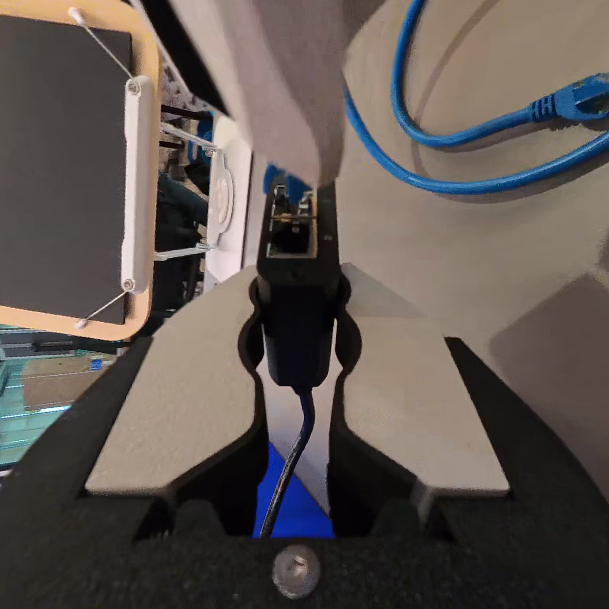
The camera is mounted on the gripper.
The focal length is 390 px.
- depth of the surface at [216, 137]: 57.1cm.
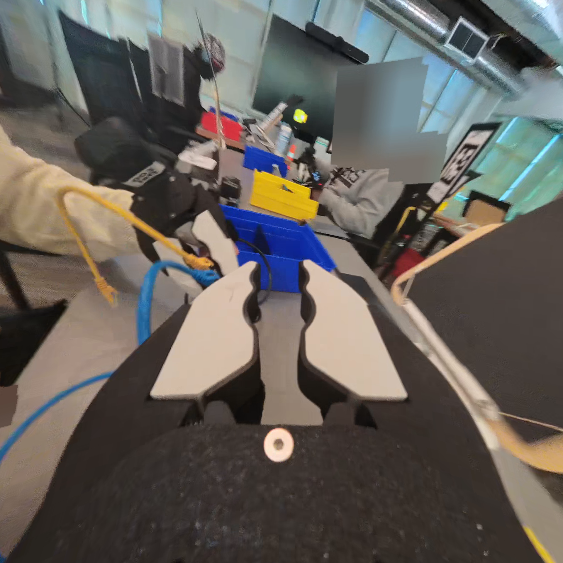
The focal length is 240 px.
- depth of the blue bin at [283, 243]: 69.7cm.
